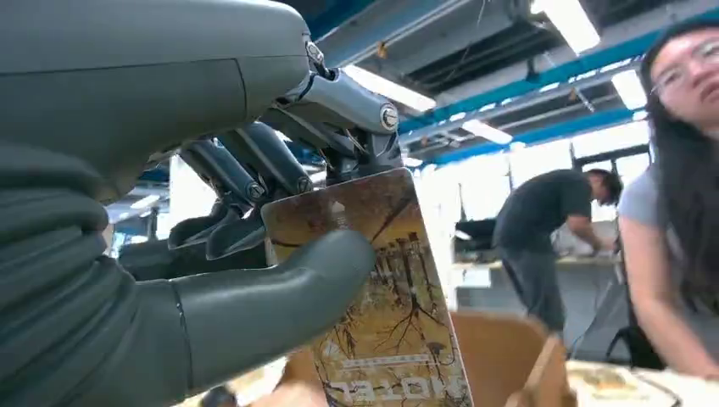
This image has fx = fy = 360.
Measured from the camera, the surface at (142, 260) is 68.1 centimeters away.
